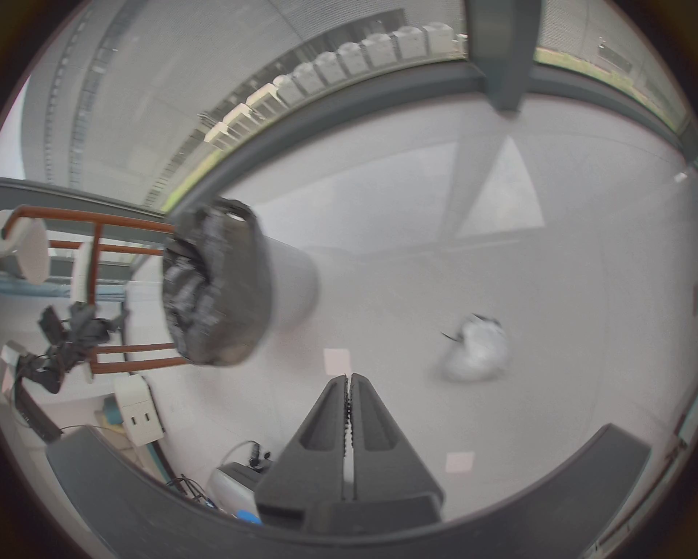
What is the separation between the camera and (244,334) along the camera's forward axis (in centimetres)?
21.2

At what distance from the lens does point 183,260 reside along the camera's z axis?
26.1 centimetres

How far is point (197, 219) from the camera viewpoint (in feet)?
0.733

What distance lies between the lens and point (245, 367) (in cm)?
49.8

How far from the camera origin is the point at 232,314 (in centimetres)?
18.9

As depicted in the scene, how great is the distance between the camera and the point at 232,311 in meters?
0.189

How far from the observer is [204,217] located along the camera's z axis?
218mm
